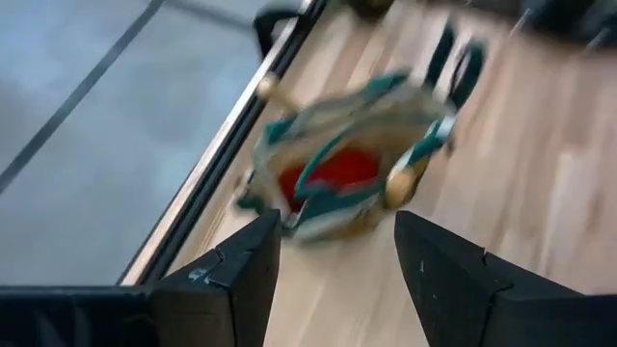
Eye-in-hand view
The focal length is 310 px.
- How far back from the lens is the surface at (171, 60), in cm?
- Close to 163.2 cm.
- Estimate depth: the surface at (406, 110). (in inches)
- It's roughly 11.9 in from the lens.
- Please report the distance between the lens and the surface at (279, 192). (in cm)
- 28.2 cm, roughly.
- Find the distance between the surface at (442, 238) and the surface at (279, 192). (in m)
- I get 0.210 m.
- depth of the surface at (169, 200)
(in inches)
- About 52.4 in.
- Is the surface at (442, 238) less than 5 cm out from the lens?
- nope
